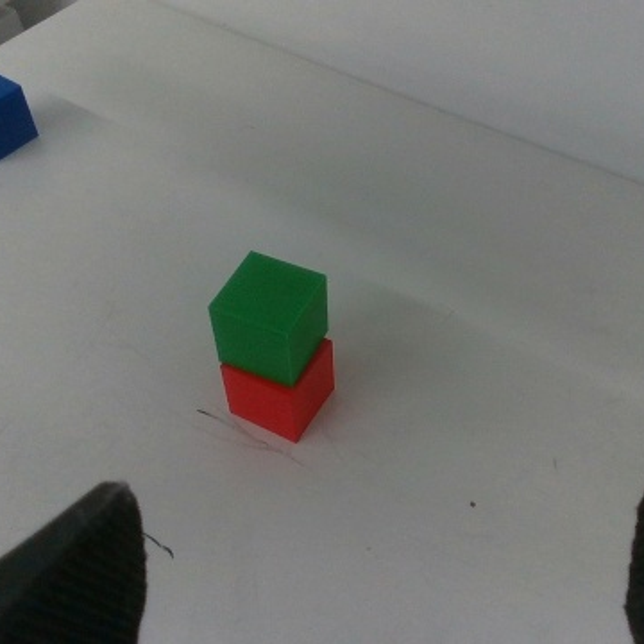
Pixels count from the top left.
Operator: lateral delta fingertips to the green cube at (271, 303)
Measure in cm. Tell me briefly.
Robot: Maybe 5.2 centimetres to the left.
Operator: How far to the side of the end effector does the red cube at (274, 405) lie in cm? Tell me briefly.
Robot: From here, 5.4 centimetres to the left.
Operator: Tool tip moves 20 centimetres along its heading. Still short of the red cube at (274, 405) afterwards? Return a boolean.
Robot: true
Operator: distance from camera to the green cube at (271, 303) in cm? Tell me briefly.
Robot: 45.1 centimetres or so.
